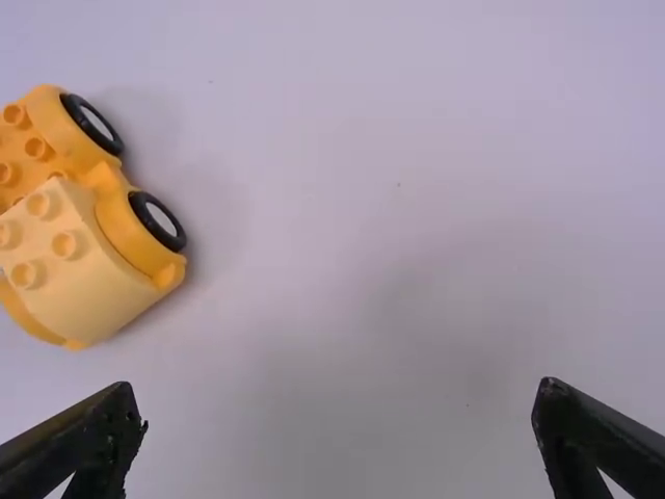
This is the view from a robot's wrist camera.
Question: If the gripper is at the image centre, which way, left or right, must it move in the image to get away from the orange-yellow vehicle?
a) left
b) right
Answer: b

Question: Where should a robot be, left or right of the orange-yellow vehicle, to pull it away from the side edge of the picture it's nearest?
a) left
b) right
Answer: b

